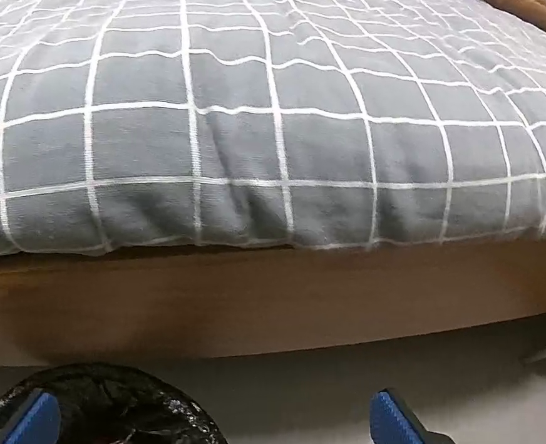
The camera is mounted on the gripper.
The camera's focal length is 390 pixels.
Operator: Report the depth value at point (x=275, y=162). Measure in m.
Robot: 0.185 meters.
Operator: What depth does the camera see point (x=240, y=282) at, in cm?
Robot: 25.8 centimeters.
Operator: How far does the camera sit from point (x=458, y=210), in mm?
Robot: 209 millimeters.
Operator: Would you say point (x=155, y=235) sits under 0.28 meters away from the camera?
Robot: Yes.
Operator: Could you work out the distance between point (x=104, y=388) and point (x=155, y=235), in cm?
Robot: 24.1 centimeters.
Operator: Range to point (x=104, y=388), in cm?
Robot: 33.1 centimeters.
